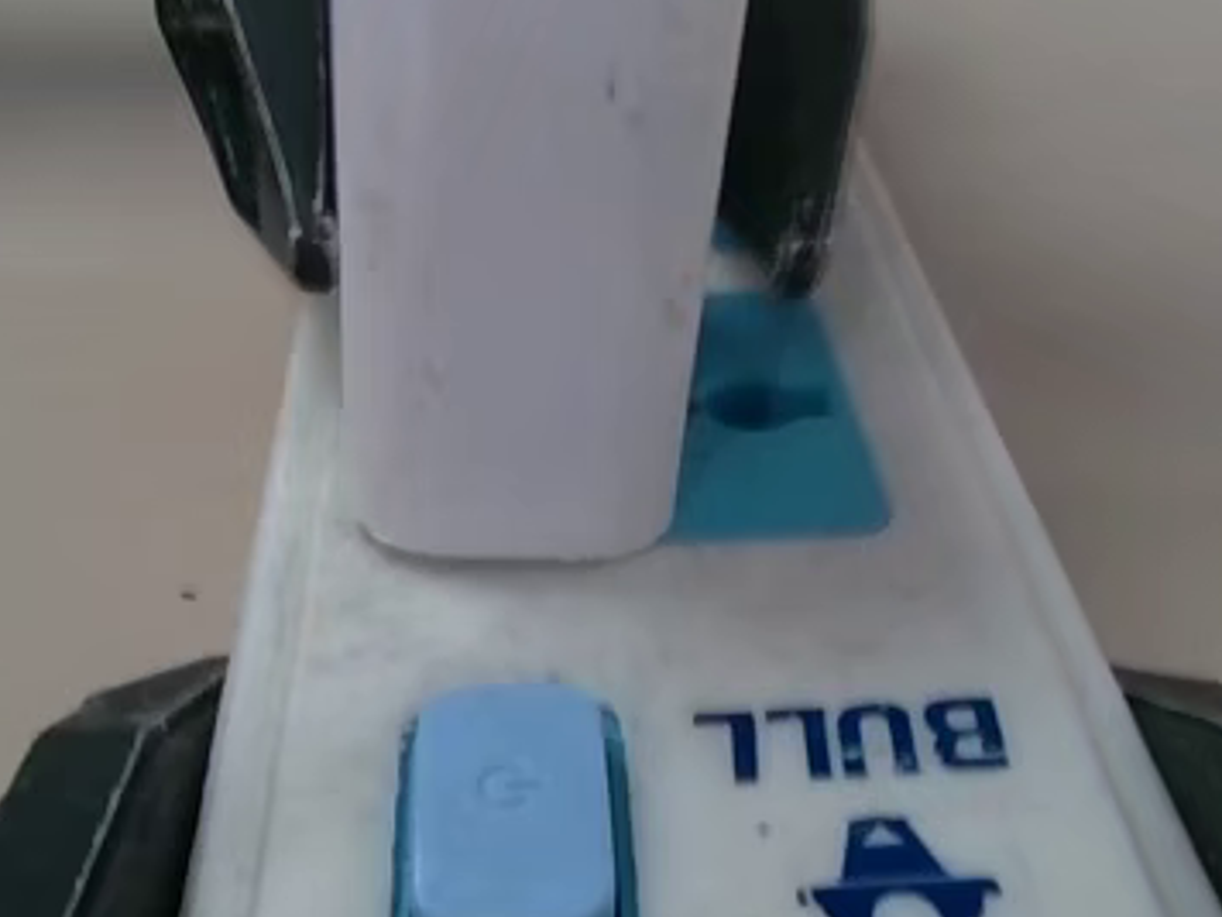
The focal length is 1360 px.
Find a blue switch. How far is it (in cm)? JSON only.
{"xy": [509, 856], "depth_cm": 7.1}
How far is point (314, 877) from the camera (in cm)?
7.3
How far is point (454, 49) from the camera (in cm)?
7.1
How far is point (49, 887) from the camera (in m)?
0.07
